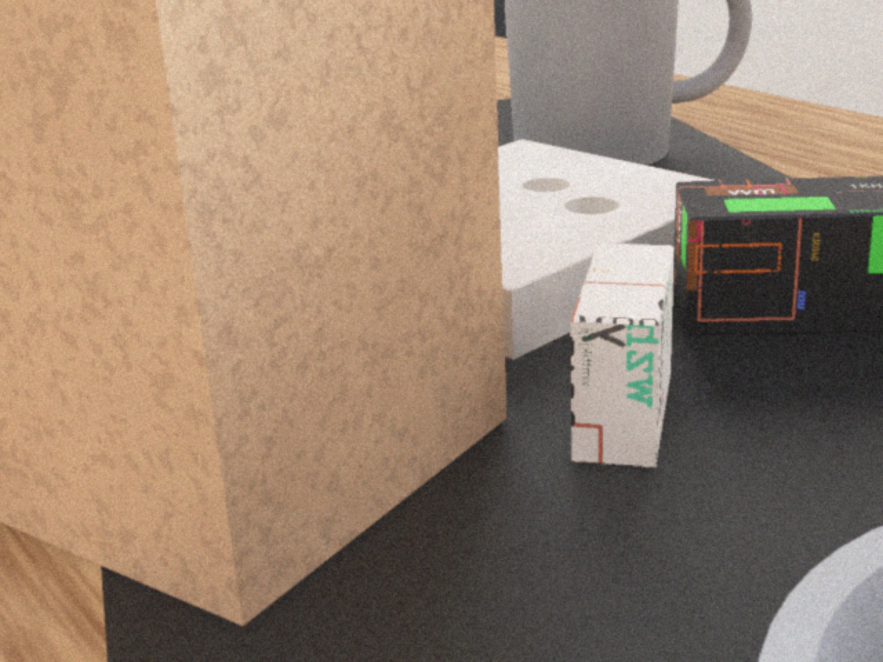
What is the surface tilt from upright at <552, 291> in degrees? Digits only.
0
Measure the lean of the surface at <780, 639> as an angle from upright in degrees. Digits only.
90
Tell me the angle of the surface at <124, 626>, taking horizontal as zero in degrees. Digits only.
0
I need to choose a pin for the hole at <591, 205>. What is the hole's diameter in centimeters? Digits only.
1.8
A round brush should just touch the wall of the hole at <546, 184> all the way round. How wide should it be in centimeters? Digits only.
1.6
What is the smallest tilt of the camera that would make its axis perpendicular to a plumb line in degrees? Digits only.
24
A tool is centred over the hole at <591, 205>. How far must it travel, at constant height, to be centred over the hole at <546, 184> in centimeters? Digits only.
2.8
